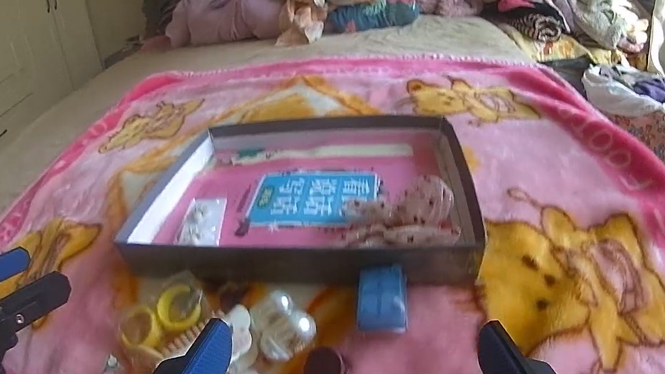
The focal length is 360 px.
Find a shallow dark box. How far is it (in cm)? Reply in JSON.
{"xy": [299, 265], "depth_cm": 25.2}
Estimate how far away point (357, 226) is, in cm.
29.3
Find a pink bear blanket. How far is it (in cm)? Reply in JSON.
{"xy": [619, 256], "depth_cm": 25.5}
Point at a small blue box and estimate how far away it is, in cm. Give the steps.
Pixel: (382, 297)
Edges: (356, 298), (406, 298)
Size in pixels = 406 - 356 = 50 px
Real size ≈ 3.2 cm
Distance from the camera = focal length × real size / size in pixels = 360 × 3.2 / 50 = 23.0 cm
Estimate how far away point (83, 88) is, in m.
1.17
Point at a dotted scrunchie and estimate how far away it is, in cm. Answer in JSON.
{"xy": [404, 215], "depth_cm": 27.9}
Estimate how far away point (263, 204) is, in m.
0.34
